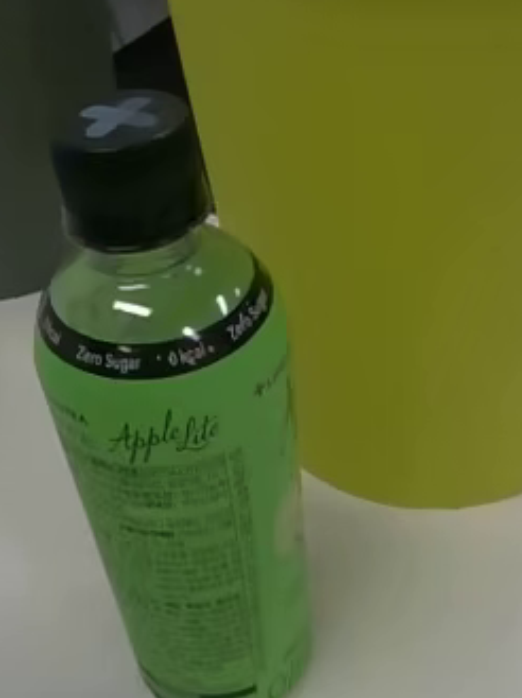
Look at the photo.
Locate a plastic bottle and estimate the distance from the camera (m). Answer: (177, 427), 0.186 m
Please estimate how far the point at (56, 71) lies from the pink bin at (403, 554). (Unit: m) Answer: I can't see the pink bin here.
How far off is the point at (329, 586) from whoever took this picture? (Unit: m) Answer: 0.320 m
